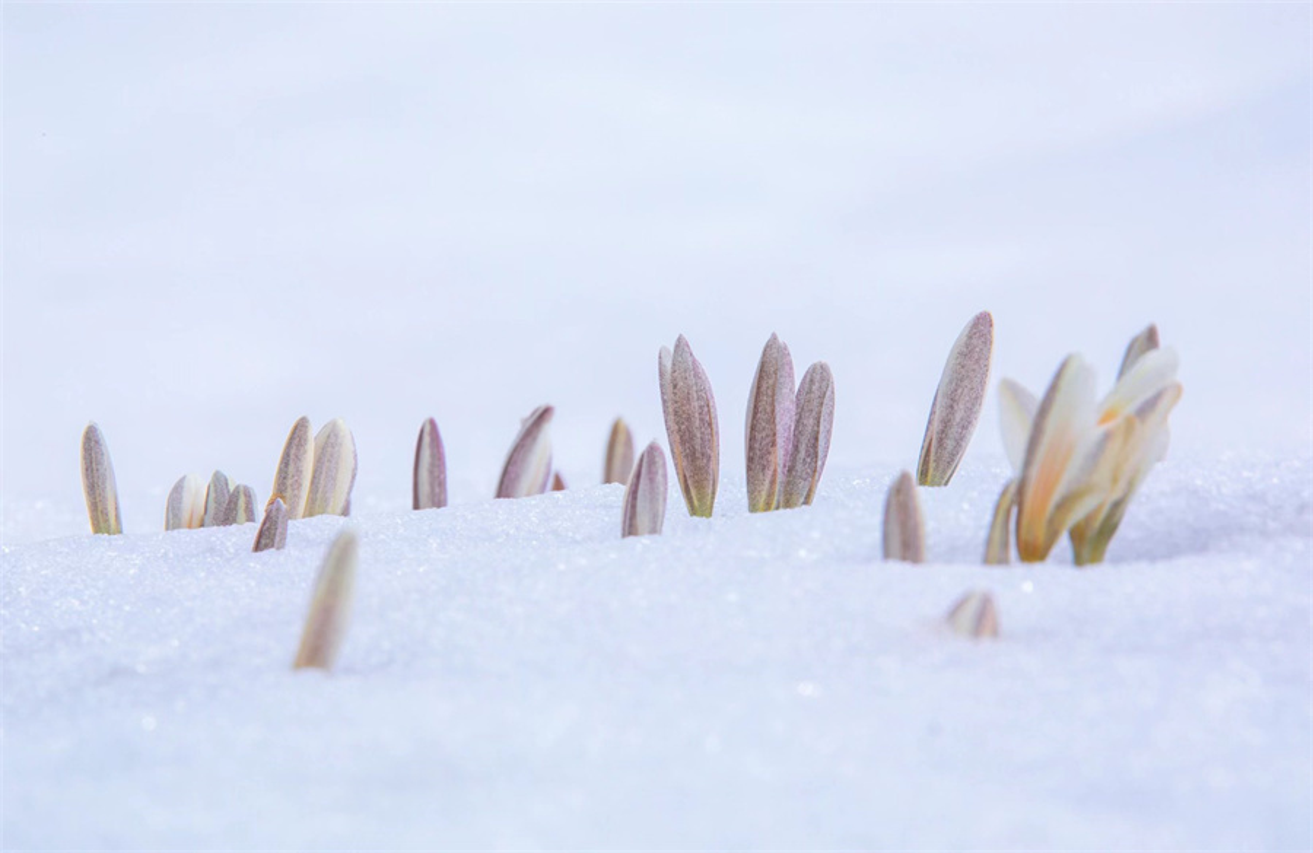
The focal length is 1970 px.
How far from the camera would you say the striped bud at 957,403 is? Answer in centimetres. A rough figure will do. Around 43 cm.
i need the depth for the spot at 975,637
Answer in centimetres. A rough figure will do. About 32 cm from the camera.
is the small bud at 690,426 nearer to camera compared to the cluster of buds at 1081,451 Nope.
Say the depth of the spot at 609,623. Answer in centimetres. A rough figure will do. Estimated at 33 cm.
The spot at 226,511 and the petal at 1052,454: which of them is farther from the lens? The spot at 226,511 is farther.
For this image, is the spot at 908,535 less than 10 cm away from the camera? Nope.
